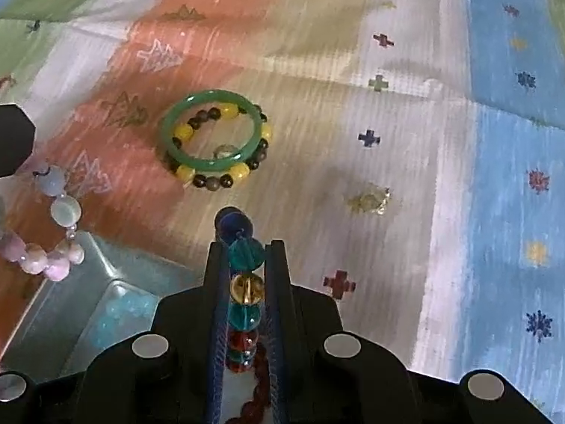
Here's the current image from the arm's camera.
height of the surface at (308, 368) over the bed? approx. 18.8 centimetres
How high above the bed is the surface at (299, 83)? approx. 0.0 centimetres
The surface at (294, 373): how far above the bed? approx. 18.9 centimetres
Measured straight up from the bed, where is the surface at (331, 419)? approx. 19.3 centimetres
